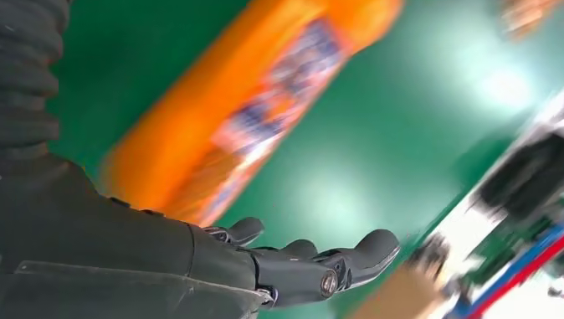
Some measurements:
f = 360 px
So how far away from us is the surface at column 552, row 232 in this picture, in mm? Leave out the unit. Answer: 2119
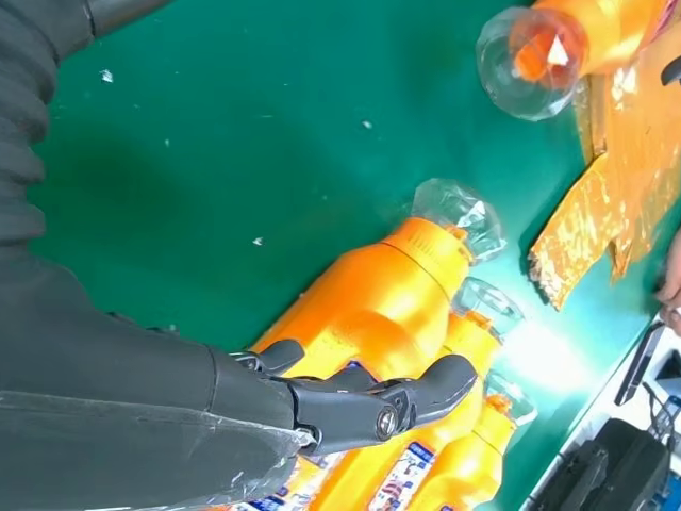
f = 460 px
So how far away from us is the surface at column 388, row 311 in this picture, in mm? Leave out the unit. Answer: 226
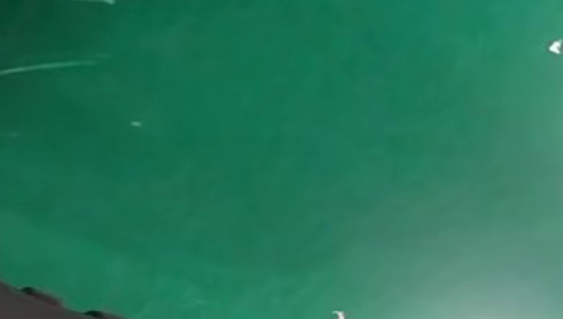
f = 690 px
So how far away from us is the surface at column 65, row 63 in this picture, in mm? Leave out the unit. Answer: 166
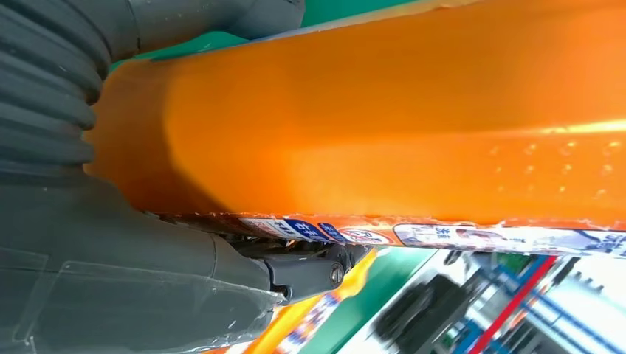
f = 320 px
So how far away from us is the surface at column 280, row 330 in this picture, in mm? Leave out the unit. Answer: 416
